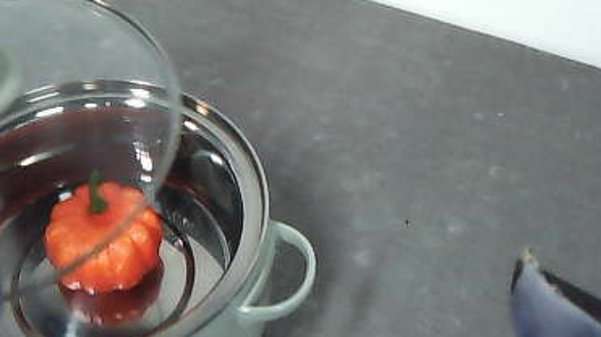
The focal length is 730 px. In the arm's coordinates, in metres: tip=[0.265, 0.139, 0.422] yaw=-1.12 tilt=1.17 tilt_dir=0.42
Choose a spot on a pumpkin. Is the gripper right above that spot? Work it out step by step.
Pumpkin: at (106, 237)
Spot straight below the gripper: below the picture
Error right in the picture: about -0.078 m
Error up in the picture: about 0.221 m
Picture right, in the arm's axes = (cos(yaw), sin(yaw)) = (cos(-1.12), sin(-1.12)) = (0.436, -0.900)
Picture up, in the arm's axes = (-sin(yaw), cos(yaw)) = (0.900, 0.436)
Move = error right * picture right + error up * picture up = -0.078 * (0.436, -0.900) + 0.221 * (0.900, 0.436) = (0.165, 0.167) m
Target = tip + move = (0.265, 0.139) + (0.165, 0.167) = (0.430, 0.306) m
Length of the move = sqrt(0.165^2 + 0.167^2) = 0.235 m
Lined up (within 0.02 m)? 0.235 >= 0.02, so no
